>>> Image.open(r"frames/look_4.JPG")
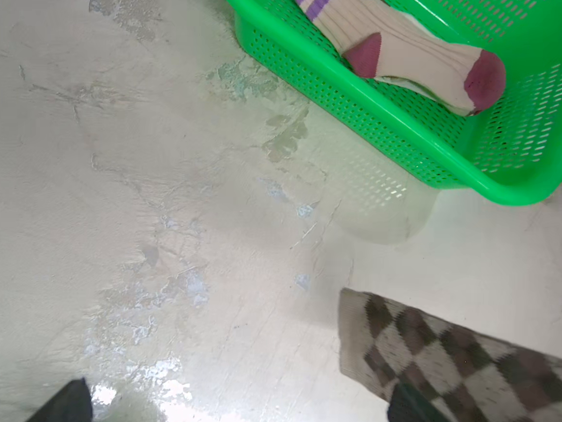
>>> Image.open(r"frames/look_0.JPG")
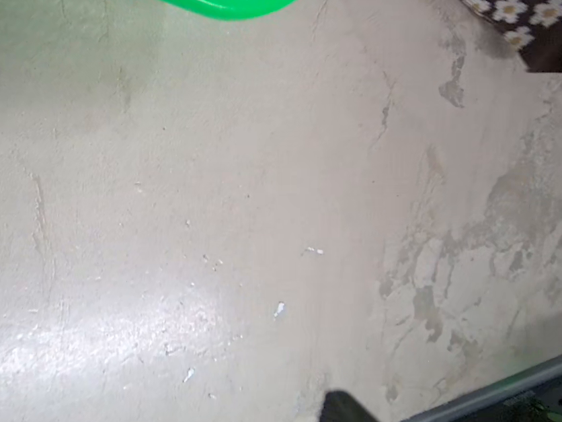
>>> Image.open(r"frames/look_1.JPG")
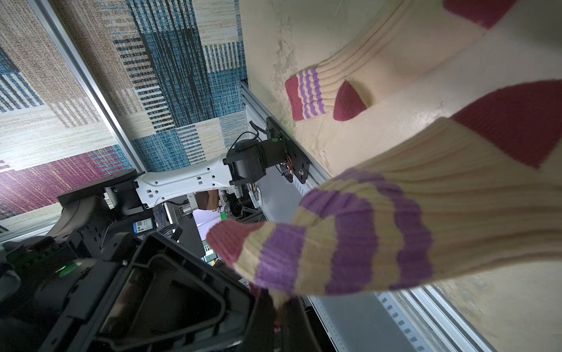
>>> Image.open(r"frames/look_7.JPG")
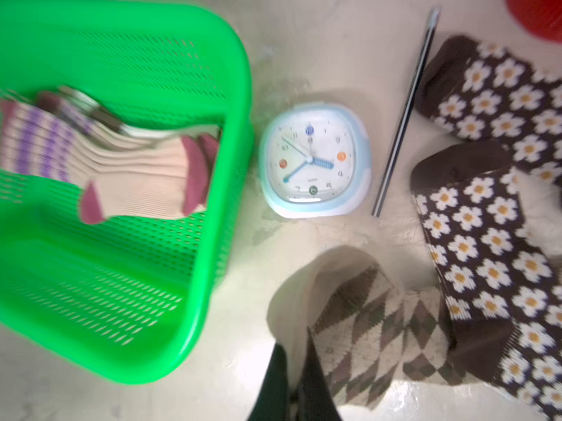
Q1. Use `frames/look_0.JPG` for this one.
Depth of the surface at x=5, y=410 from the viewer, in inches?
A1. 9.1 in

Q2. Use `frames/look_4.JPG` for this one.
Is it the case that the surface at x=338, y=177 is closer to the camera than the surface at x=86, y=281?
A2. no

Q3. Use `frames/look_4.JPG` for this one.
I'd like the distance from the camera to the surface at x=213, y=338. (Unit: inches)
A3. 11.9 in

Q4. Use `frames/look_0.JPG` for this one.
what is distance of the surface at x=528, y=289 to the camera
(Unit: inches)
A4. 20.8 in

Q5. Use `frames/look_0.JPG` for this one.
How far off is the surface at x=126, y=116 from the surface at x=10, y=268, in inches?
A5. 4.2 in

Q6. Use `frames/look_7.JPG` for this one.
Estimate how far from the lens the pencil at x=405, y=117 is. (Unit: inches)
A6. 8.7 in

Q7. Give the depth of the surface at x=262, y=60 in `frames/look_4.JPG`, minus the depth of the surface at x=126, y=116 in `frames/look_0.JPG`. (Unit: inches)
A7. 3.5 in

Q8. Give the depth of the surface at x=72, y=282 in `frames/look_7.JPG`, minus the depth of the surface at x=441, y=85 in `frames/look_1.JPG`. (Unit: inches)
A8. 4.0 in

